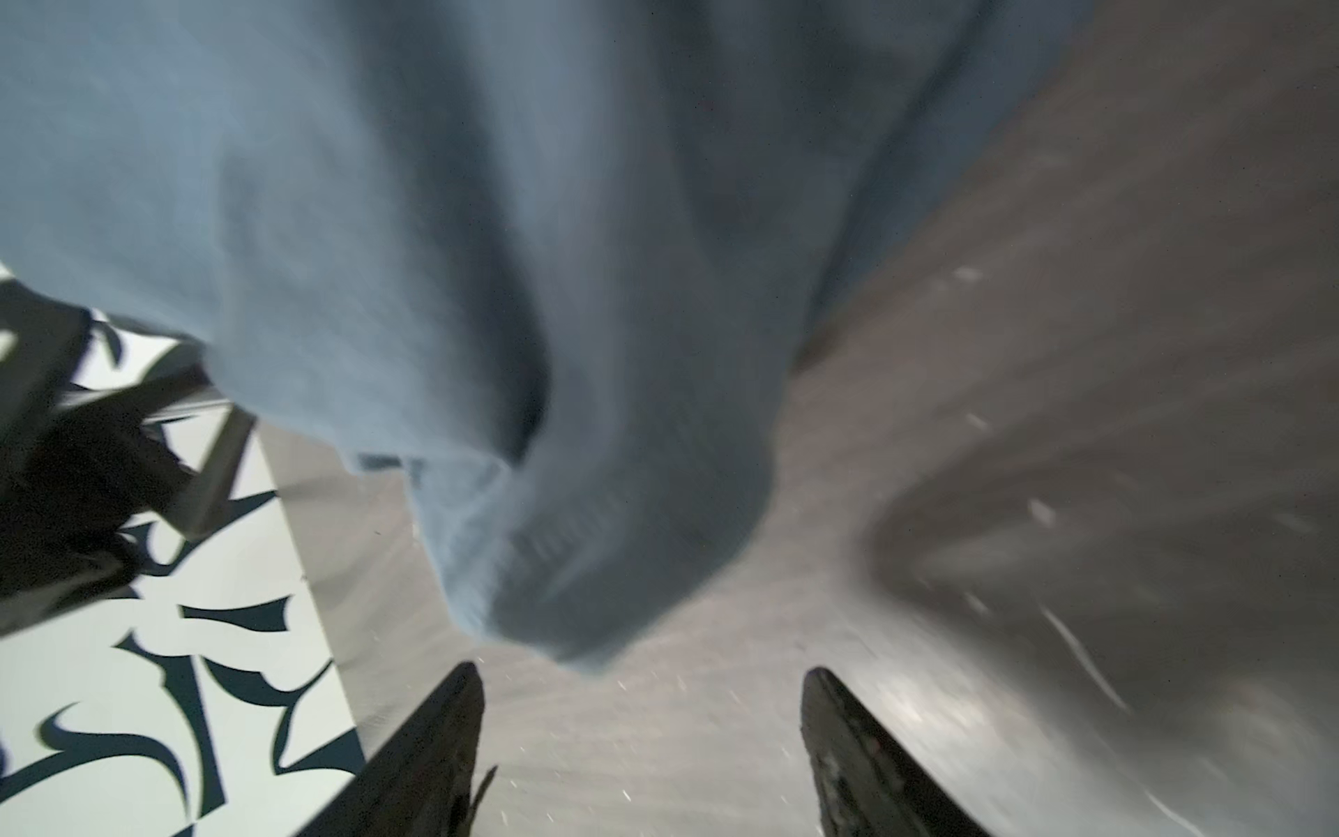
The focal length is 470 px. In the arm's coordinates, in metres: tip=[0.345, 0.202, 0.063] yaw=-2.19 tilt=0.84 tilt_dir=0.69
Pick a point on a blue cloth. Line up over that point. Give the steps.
Blue cloth: pixel (415, 271)
Where the gripper would land: (762, 591)
Gap right in the image ≈ -0.005 m
Gap up in the image ≈ 0.075 m
Image right, in the arm's axes = (cos(yaw), sin(yaw)) = (cos(-2.19), sin(-2.19)) = (-0.580, -0.814)
Image up, in the arm's axes = (-sin(yaw), cos(yaw)) = (0.814, -0.580)
Move = gap right · image right + gap up · image up = -0.005 · (-0.580, -0.814) + 0.075 · (0.814, -0.580) = (0.064, -0.039) m
New position = tip + move = (0.345, 0.202) + (0.064, -0.039) = (0.409, 0.163) m
Distance to move = √(0.064² + (-0.039)²) = 0.075 m
Already lined up (within 0.02 m)? 0.075 ≥ 0.02, so no
